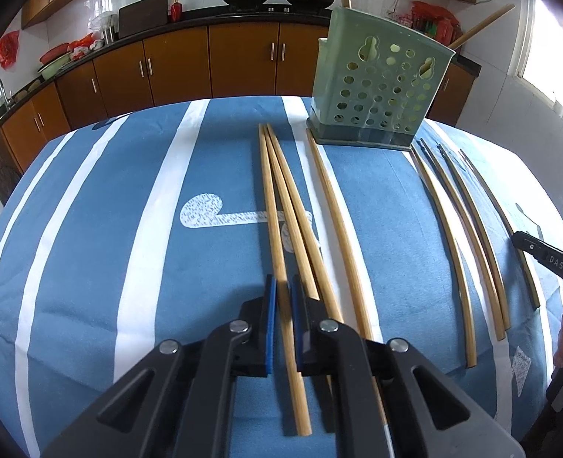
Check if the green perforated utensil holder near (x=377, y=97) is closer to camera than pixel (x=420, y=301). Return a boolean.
false
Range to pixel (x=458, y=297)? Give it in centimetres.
12.9 centimetres
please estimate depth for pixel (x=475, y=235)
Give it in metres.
0.160 metres
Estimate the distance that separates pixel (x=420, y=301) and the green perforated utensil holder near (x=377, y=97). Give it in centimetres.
18.6 centimetres
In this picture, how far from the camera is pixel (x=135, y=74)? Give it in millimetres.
892 millimetres
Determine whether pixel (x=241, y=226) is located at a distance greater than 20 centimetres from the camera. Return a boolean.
false
